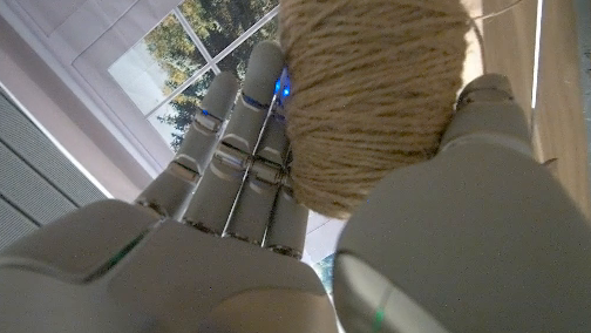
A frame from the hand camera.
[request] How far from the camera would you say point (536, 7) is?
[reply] 0.41 metres
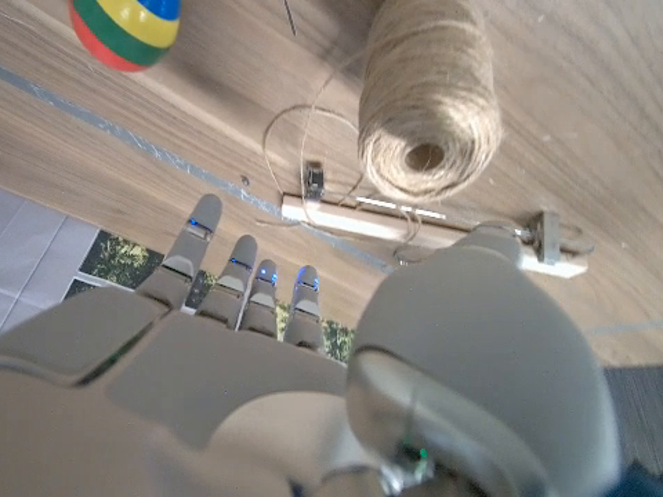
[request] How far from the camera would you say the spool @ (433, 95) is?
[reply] 0.15 metres
